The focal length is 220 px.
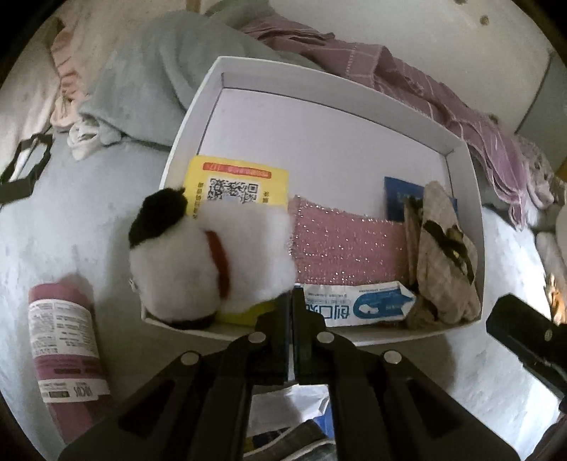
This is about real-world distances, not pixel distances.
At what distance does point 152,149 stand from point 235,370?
0.245 meters

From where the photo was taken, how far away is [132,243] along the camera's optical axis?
0.260ft

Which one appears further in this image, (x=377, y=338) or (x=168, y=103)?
(x=168, y=103)

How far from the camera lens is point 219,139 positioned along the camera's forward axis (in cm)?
14.8

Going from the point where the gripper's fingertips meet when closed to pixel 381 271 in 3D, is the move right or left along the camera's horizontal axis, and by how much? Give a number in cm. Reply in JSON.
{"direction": "right", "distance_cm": 6.1}

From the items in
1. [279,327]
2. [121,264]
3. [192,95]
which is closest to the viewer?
[279,327]

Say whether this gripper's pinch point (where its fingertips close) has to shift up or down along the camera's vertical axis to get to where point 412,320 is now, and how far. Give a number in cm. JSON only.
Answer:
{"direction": "down", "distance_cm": 2.2}

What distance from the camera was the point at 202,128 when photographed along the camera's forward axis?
0.464 ft

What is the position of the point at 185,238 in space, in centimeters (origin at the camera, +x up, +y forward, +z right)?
(0.0, 8.4, -4.3)

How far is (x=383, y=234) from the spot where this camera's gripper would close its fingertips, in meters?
0.077

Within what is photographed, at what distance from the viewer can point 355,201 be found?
161mm

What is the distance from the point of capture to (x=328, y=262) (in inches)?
5.08

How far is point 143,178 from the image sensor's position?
17.5cm

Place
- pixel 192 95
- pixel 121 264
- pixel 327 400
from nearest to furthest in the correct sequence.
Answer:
pixel 327 400 → pixel 121 264 → pixel 192 95

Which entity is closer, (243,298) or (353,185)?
(243,298)

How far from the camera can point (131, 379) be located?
0.089 m

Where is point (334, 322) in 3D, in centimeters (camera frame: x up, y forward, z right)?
(-5.2, 12.3, 2.8)

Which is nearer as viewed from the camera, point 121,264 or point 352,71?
point 121,264

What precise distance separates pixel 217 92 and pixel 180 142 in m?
0.077

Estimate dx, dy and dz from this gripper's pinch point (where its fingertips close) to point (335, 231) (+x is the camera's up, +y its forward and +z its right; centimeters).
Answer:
(3.9, 0.7, 3.1)

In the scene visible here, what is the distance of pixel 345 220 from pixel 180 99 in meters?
0.186

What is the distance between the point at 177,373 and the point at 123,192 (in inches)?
7.28

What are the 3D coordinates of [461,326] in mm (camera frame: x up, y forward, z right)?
(-73, 124, 141)

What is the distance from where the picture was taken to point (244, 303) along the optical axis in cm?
9.9

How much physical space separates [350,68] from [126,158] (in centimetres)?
26.1

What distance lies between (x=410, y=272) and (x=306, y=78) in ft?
0.568

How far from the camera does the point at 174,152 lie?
10.7cm
